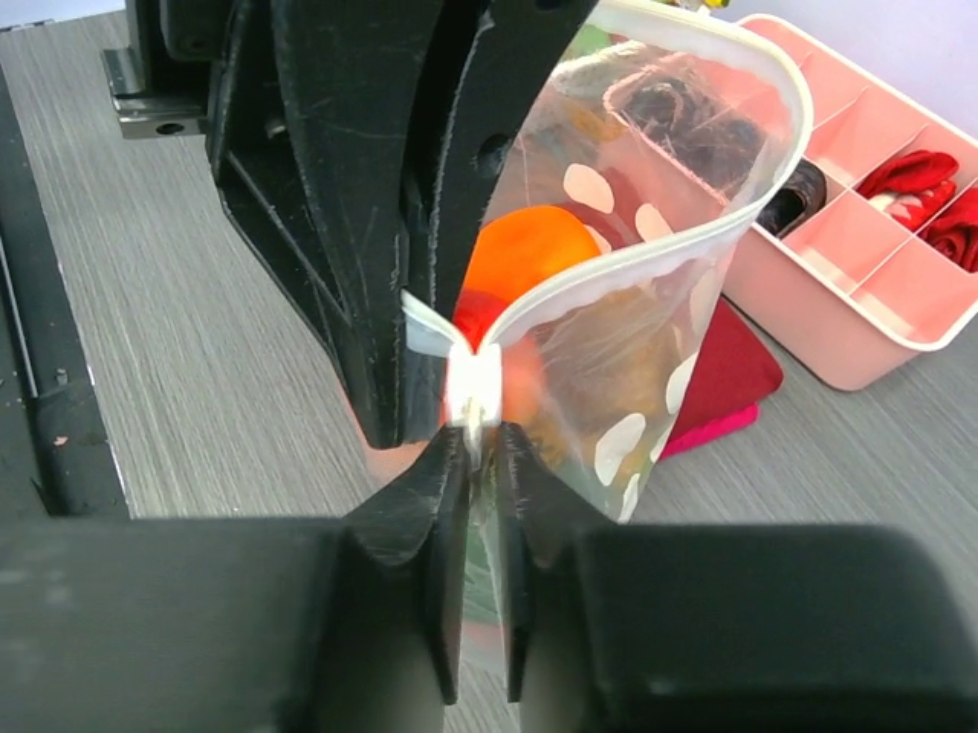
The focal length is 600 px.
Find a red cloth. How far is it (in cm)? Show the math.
Position in the image: (919, 171)
Endpoints: (901, 157), (913, 193)
Apparent size = sqrt((913 - 901)^2 + (193 - 157)^2) = 38 px
Real size: about 3.1 cm
Distance from the camera = focal length * real size / apparent size = 600 * 3.1 / 38 = 48.9 cm
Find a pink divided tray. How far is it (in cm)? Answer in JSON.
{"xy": [841, 327], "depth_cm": 40.7}
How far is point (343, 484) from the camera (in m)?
0.39
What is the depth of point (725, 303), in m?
0.46
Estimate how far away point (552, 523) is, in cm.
8.4
